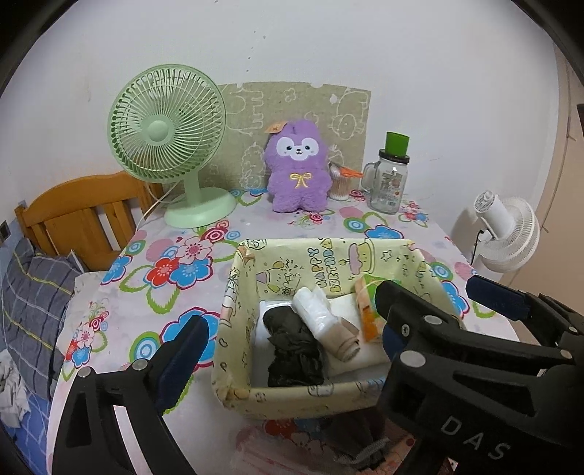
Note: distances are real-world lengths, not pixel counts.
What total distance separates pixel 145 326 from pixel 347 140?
0.583 meters

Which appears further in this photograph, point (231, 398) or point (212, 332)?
point (212, 332)

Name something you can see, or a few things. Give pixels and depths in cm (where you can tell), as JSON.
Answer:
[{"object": "white-and-beige roll", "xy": [325, 325], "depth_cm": 20.9}, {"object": "wooden headboard", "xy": [80, 215]}, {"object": "purple plush", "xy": [297, 172], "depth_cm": 43.7}, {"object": "yellow cartoon-print fabric box", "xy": [277, 396], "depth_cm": 10.9}, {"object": "green desk fan", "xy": [166, 127], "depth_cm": 26.0}, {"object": "green lid", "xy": [397, 145], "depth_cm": 39.6}]

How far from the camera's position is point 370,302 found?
0.211 m

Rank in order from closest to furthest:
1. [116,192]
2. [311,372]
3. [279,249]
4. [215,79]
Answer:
[311,372]
[279,249]
[215,79]
[116,192]

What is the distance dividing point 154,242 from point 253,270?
0.277 m

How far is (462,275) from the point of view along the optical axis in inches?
12.96

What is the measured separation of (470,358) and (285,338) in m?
0.168

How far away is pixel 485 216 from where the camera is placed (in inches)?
19.70

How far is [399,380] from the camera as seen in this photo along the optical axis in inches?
1.90

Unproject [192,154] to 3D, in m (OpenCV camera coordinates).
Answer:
(-0.165, -0.165, 0.312)

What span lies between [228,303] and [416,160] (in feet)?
2.112

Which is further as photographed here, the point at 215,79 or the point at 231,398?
the point at 215,79

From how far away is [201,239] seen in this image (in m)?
0.393

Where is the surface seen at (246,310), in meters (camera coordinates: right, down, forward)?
(-0.044, 0.051, 0.202)

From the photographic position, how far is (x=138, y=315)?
0.253m

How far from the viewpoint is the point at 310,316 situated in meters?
0.222

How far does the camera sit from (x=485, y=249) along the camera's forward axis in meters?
0.561
